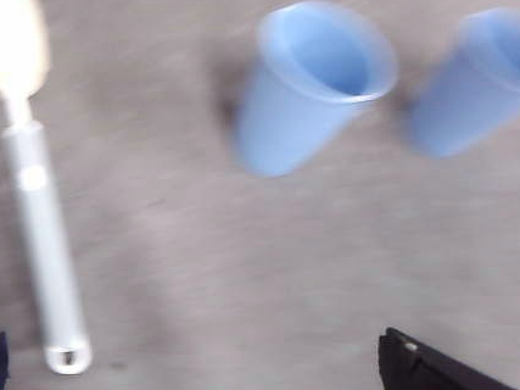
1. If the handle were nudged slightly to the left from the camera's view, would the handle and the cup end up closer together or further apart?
Further apart
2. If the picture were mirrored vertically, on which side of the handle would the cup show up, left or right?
Right
